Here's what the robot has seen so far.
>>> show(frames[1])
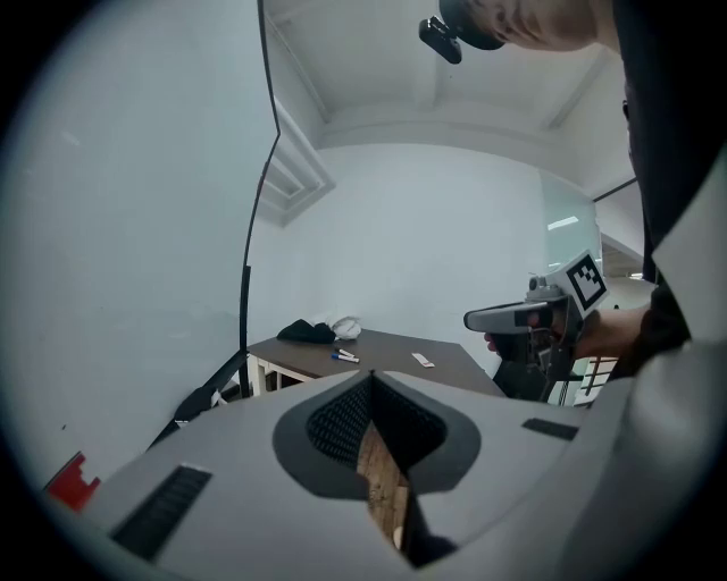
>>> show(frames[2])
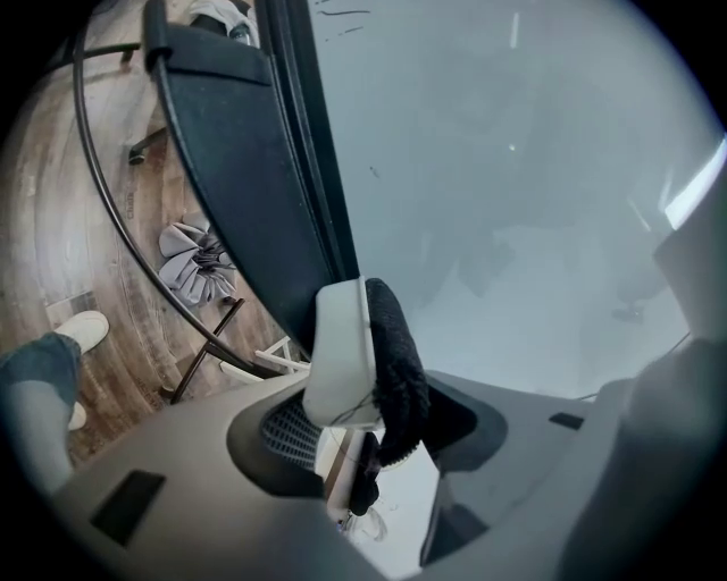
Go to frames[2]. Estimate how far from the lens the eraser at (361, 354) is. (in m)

0.08

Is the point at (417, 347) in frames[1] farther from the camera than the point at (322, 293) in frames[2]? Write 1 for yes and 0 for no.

1

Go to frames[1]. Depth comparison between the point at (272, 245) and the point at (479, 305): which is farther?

point at (272, 245)

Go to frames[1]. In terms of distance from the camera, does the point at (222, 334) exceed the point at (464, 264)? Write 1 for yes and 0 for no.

0

